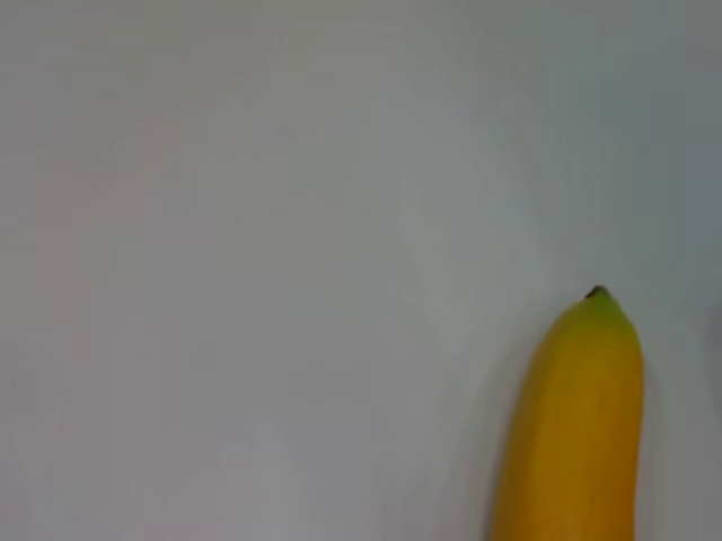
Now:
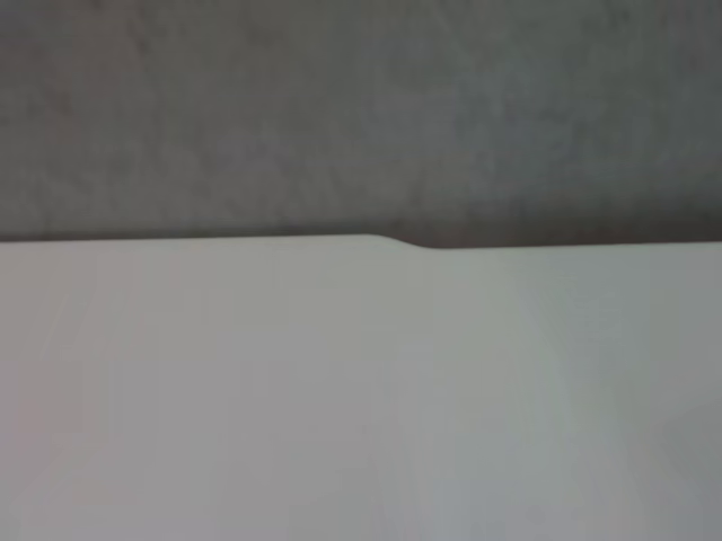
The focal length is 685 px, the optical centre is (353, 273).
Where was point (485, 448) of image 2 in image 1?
[349, 143]
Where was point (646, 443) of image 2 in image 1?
[536, 124]
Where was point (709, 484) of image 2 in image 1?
[602, 162]
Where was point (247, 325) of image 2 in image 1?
[51, 20]
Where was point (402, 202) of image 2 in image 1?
out of view
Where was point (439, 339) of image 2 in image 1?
[298, 26]
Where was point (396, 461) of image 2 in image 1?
[242, 165]
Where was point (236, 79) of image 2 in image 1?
out of view
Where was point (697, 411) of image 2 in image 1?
[597, 87]
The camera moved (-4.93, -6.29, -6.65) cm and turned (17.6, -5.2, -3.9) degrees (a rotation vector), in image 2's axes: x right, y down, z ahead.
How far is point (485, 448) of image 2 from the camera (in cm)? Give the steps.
In image 1: (349, 143)
Lens distortion: small
With the camera's turn undone = (349, 143) rotated by (-17.6, 5.2, 3.9) degrees = (413, 357)
Shift in y = 357 - 448 = -91 px
Pixels from centre = 357 - 273 = 84 px
Depth = (focal length · move down - pixels from centre · move ahead) / shift = (685 · (-6.29) - 84 · (-6.65)) / (-91) = (-4308.65 - (-558.6)) / (-91) = -3750.05 / (-91) = 41.2 cm
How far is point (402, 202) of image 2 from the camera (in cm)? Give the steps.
In image 1: out of view, so can't triangulate
Estimated depth ≈ 54.1 cm
